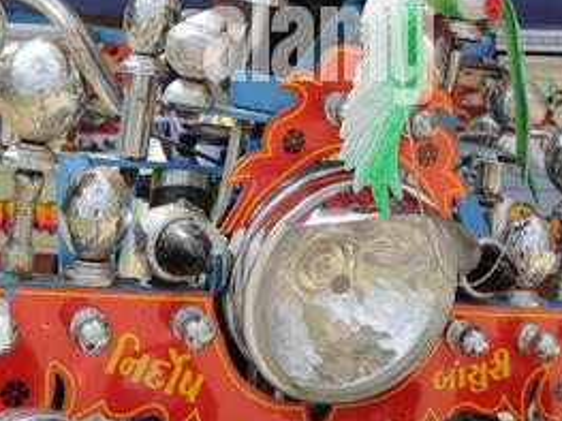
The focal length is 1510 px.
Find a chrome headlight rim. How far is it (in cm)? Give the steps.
Position in the image: (257, 293)
Edges: (244, 236), (417, 364)
Size in pixels = √((417 - 244)² + (364 - 236)²) = 215 px
Real size ≈ 16.6 cm
Depth = focal length · real size / size in pixels = 1510 · 16.6 / 215 = 116.6 cm
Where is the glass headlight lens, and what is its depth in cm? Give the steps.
Position in the image: (342, 295)
Edges: (242, 347), (451, 240)
Size in pixels = √((451 - 242)² + (347 - 240)²) = 235 px
Real size ≈ 18.4 cm
Depth = focal length · real size / size in pixels = 1510 · 18.4 / 235 = 118.2 cm
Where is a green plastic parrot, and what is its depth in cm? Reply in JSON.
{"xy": [415, 69], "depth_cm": 113.5}
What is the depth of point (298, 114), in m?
1.200
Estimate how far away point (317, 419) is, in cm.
123.6
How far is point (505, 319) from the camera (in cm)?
128.4
